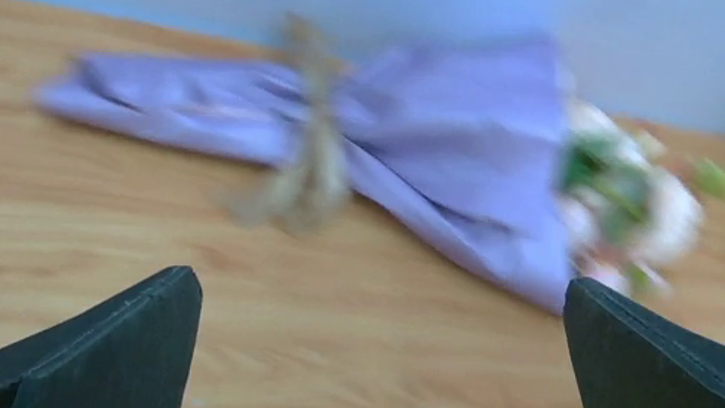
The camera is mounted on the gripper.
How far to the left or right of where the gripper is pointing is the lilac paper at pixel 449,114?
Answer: It's 1.9 in to the right.
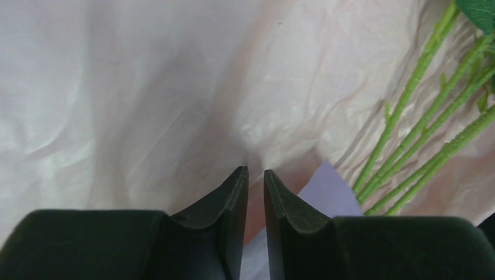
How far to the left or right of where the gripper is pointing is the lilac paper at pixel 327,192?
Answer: It's 2.0 in to the right.
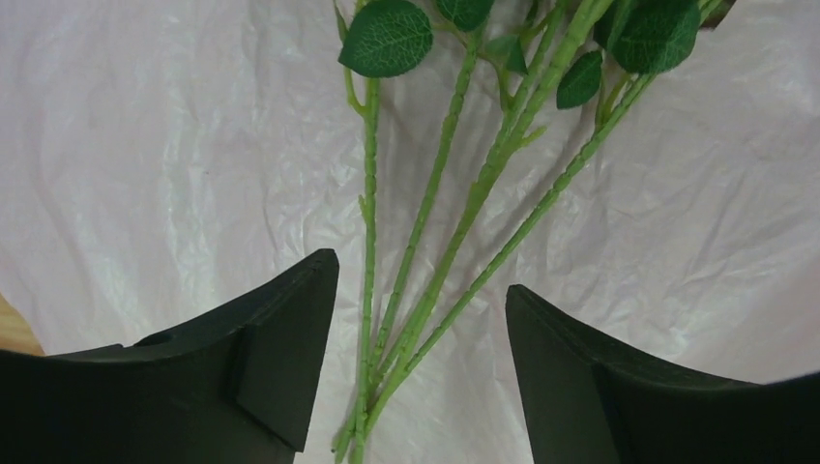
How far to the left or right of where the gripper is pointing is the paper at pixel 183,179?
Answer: It's 5.0 in to the left.
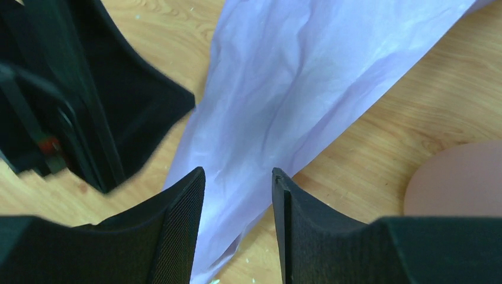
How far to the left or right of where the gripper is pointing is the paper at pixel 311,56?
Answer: It's 2.2 in to the right.
